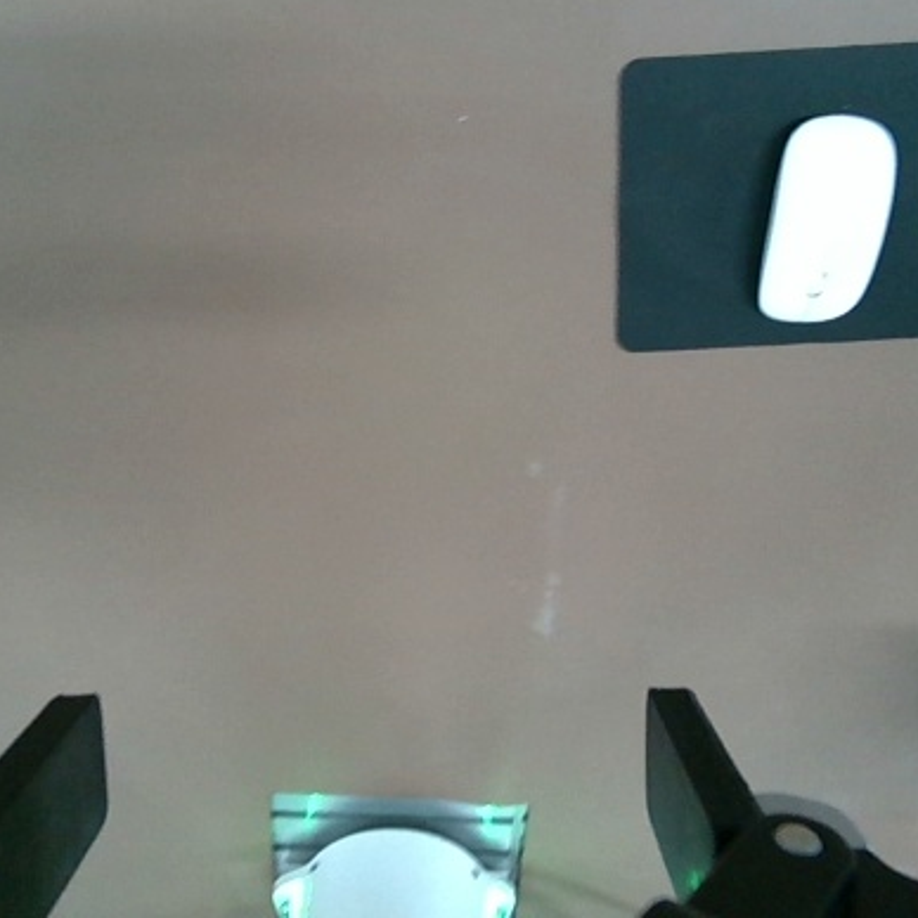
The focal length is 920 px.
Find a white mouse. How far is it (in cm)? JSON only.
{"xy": [834, 202], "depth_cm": 47.0}
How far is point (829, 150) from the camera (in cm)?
46.2
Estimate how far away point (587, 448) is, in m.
0.556
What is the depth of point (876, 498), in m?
0.568
